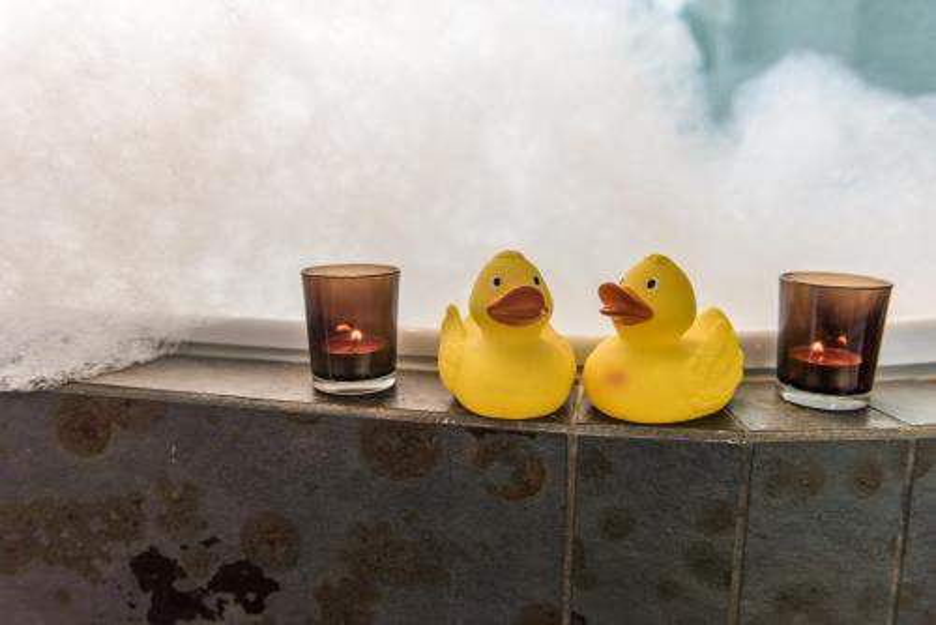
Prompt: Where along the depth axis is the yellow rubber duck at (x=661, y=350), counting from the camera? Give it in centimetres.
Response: 59.9 centimetres

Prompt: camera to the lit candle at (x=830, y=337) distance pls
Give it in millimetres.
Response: 628 millimetres

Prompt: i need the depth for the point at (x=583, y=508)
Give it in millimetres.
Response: 590 millimetres

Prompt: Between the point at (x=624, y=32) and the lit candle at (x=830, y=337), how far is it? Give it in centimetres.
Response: 26.8 centimetres

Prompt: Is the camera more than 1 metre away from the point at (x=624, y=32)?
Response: no

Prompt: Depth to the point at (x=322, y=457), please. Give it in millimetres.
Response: 622 millimetres

